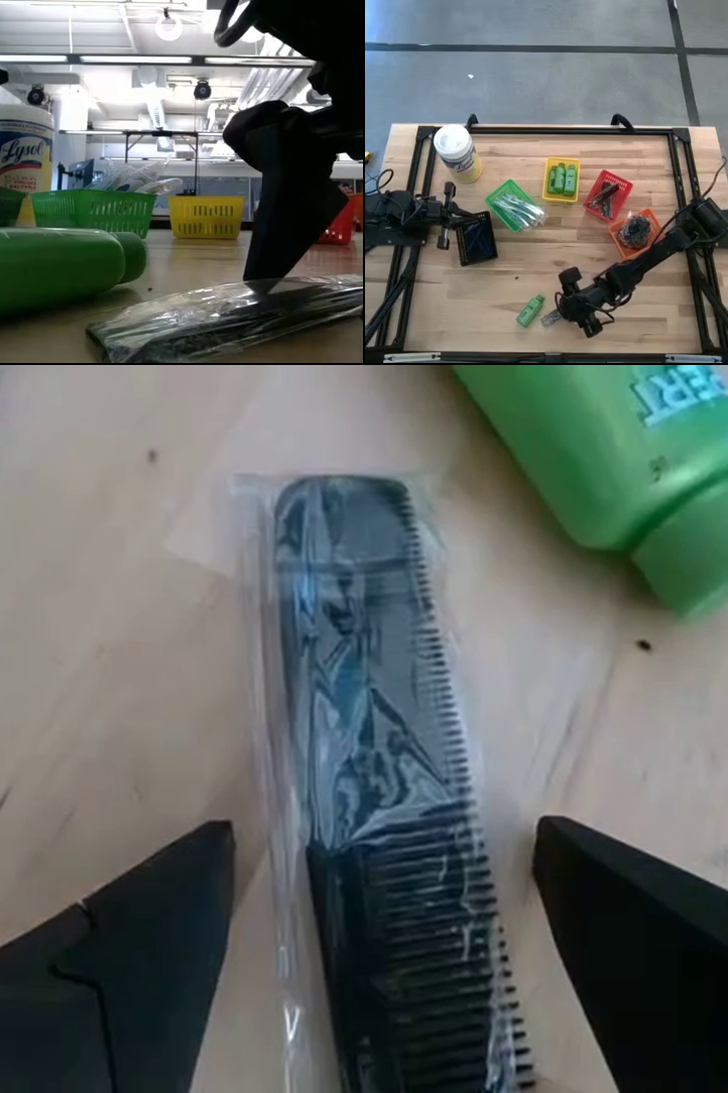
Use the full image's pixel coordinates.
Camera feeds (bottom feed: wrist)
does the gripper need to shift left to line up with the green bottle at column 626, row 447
no

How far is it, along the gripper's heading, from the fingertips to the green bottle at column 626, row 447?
About 14 mm along the axis.

